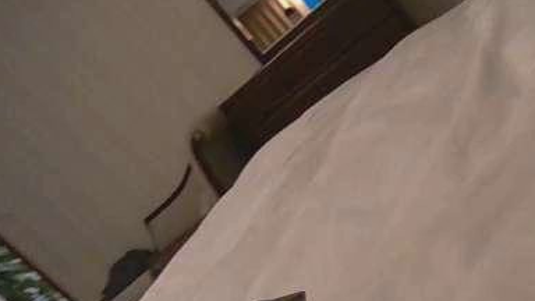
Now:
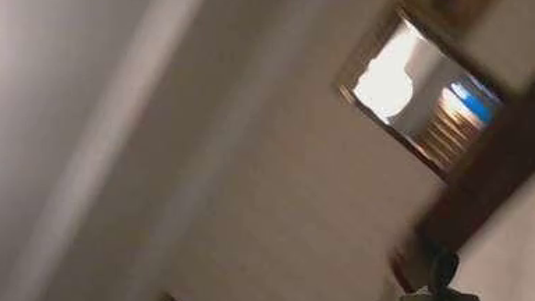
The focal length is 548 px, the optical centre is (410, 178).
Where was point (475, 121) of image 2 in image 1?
[303, 9]
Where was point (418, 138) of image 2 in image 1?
[240, 14]
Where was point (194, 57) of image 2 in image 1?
out of view
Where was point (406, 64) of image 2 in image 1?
out of view
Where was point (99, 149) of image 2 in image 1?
out of view
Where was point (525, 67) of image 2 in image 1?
out of view
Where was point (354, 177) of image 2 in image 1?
[160, 44]
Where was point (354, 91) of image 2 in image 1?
out of view
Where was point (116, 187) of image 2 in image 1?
out of view
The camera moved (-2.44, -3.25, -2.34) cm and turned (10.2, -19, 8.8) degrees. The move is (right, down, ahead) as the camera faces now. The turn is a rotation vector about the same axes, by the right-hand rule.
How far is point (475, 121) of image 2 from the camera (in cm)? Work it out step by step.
In image 1: (303, 9)
Lens distortion: small
Corrected for the turn = (303, 9) rotated by (-10.2, 19, -8.8) degrees = (471, 117)
Shift in x = 471 - 475 = -4 px, too small to triangulate
Estimated depth ≈ 346.8 cm
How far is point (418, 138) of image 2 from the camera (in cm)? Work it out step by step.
In image 1: (240, 14)
Lens distortion: small
Corrected for the turn = (240, 14) rotated by (-10.2, 19, -8.8) degrees = (415, 134)
Shift in y = 134 - 138 = -4 px, too small to triangulate
Estimated depth ≈ 359.9 cm
